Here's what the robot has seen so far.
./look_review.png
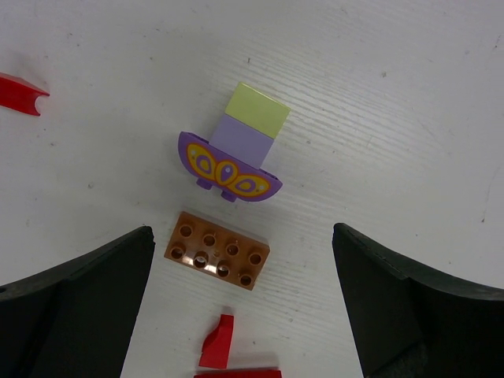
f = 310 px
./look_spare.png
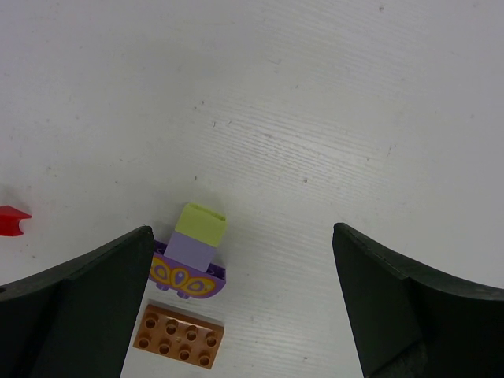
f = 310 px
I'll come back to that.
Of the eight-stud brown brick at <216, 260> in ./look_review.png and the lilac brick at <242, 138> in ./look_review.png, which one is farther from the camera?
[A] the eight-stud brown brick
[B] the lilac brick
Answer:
A
